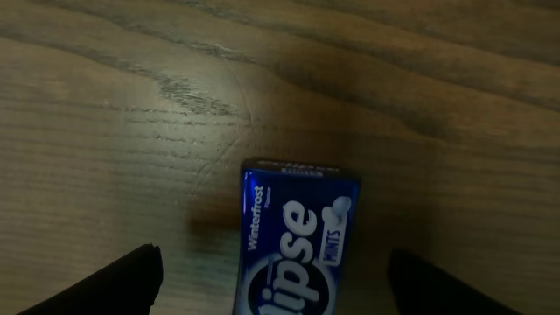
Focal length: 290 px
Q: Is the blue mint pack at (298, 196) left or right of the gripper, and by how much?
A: Right 6 mm.
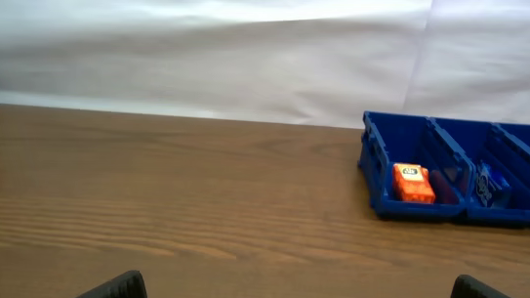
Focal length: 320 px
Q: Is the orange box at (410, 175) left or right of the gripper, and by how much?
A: Right 128 mm.
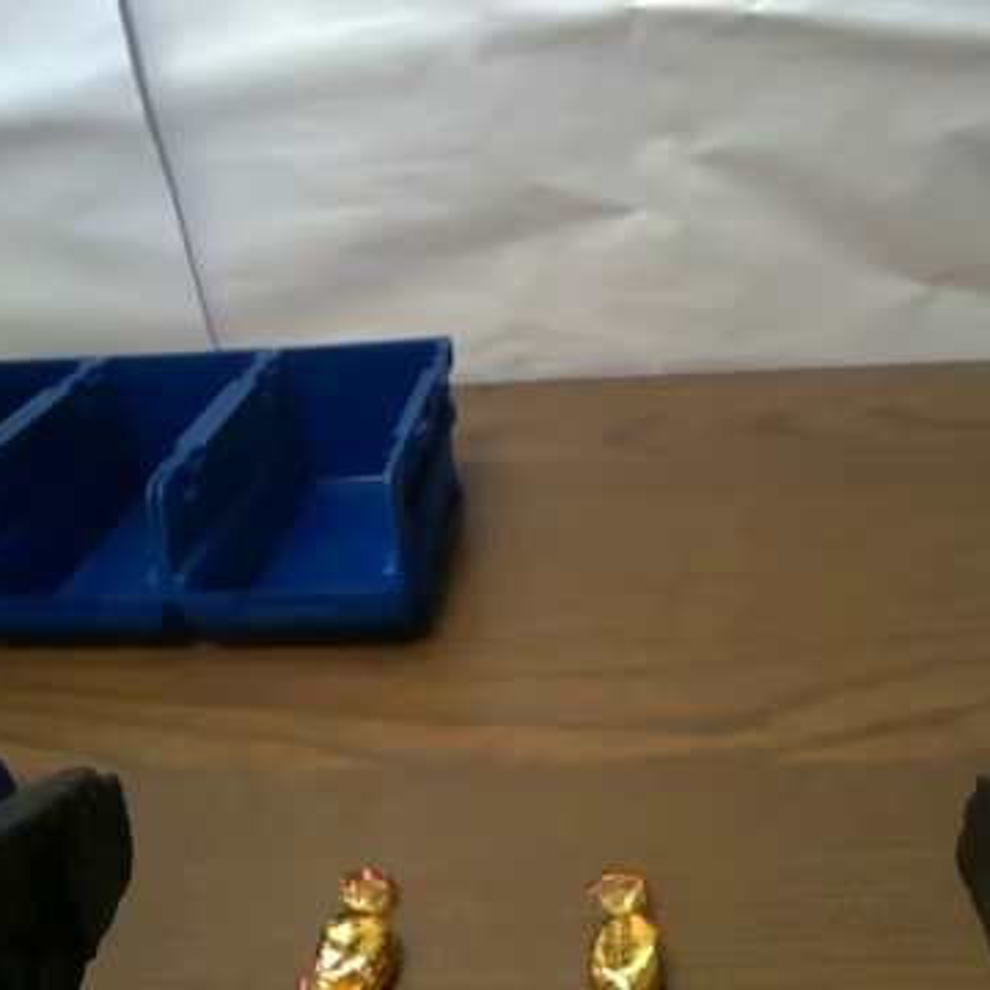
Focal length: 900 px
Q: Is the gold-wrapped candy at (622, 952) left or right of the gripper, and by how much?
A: Right 17 mm.
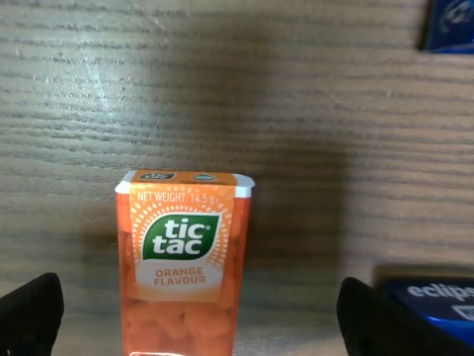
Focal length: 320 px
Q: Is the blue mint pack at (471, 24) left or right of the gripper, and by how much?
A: Right 72 mm.
